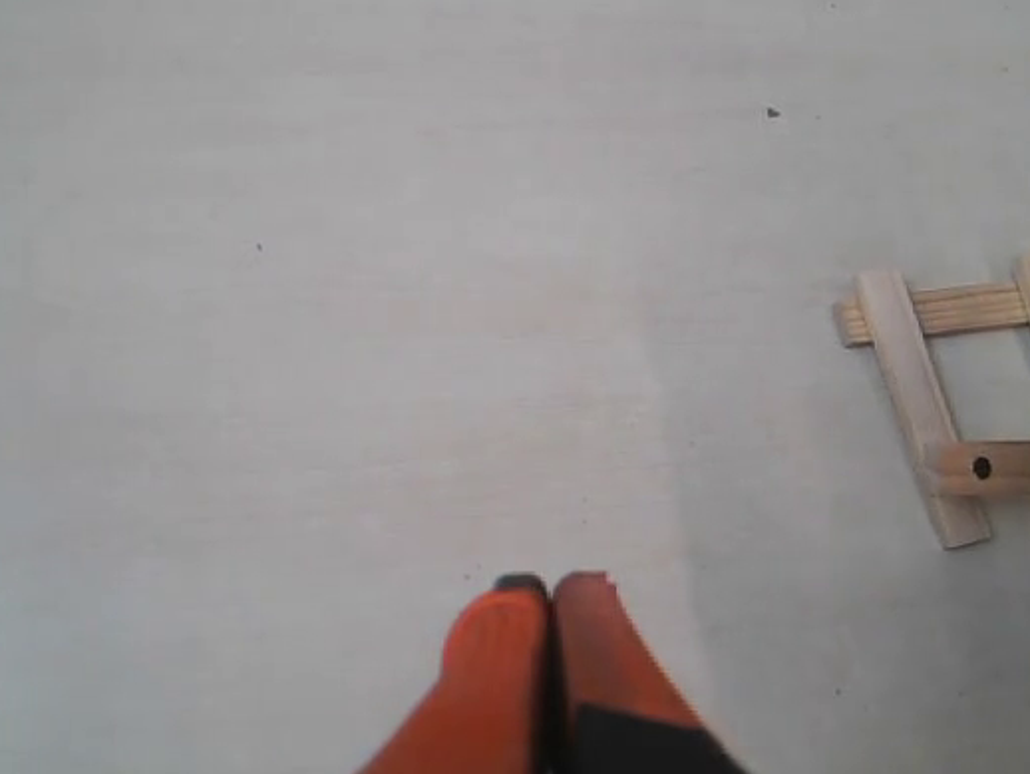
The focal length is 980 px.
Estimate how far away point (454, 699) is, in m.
0.09
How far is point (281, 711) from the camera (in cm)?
29.6
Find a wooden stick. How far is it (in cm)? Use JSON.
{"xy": [959, 522], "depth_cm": 36.5}
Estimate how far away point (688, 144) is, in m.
0.41
